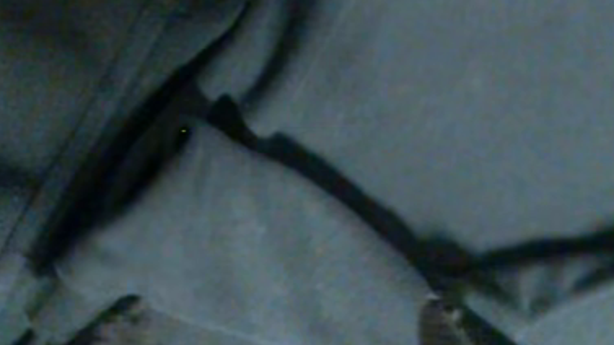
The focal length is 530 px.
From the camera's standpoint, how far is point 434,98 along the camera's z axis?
21.3 centimetres

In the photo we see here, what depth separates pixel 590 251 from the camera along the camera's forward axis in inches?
10.93

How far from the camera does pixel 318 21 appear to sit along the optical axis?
184mm

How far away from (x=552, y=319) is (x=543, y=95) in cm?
11.5

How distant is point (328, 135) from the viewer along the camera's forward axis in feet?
0.643

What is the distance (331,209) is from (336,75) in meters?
0.050

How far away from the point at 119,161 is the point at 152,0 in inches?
2.02

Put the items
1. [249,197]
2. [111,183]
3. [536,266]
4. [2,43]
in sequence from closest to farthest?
[2,43] → [111,183] → [249,197] → [536,266]

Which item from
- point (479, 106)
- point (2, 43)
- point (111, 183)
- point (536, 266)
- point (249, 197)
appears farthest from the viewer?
point (536, 266)

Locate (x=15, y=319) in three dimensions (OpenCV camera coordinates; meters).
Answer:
(-0.090, 0.045, 0.162)

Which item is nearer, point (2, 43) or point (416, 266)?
point (2, 43)

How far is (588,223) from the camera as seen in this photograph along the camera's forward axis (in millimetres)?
272

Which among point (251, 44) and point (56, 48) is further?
point (251, 44)

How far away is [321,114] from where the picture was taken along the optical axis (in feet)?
0.632

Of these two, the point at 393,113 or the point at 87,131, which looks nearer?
the point at 87,131

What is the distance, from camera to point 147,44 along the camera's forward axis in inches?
6.28

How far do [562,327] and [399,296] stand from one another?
0.366ft

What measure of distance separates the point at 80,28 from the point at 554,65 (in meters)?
0.197

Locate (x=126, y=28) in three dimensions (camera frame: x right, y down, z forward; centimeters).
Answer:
(-5.5, -4.4, 15.6)

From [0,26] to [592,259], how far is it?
0.282 m

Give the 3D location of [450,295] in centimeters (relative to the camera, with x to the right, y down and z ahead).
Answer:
(6.3, 5.4, 24.0)

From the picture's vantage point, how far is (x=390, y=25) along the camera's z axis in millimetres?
196

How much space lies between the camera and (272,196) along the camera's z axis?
19.0 centimetres
